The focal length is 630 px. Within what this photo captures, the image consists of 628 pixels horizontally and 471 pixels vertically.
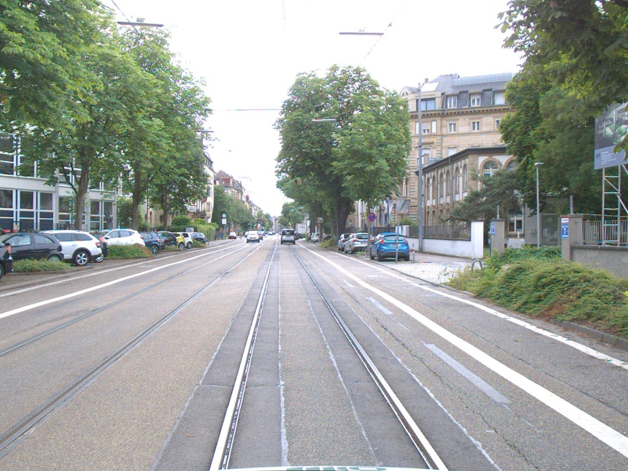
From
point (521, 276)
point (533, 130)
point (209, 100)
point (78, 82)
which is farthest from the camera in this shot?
point (209, 100)

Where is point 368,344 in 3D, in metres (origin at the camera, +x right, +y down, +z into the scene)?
(0.75, 1.41, 8.68)

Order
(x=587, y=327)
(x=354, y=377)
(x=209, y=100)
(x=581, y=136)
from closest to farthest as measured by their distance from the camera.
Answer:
(x=354, y=377), (x=587, y=327), (x=581, y=136), (x=209, y=100)

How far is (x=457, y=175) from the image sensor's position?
191ft

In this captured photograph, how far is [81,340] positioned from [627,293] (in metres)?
8.64

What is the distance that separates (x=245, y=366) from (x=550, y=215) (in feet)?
157

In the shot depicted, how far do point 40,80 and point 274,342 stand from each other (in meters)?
16.9

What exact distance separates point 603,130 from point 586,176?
38.3ft

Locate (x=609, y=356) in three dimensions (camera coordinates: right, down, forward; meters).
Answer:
(3.86, 1.51, 8.35)

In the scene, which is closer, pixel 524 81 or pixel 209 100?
pixel 524 81

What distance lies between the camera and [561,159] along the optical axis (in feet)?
110

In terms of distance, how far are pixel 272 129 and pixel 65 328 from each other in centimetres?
4931

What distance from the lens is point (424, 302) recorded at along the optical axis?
45.6 ft

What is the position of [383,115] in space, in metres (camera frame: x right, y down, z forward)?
(6.28, -10.31, 57.25)

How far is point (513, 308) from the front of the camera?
1343 centimetres

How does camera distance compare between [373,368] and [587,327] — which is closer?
[373,368]

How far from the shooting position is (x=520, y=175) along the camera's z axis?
148ft

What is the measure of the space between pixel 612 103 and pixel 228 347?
24.3ft

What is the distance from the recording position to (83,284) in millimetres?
18382

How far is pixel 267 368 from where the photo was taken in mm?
7163

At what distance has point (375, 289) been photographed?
55.0 ft

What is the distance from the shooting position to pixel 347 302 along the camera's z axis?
1376cm
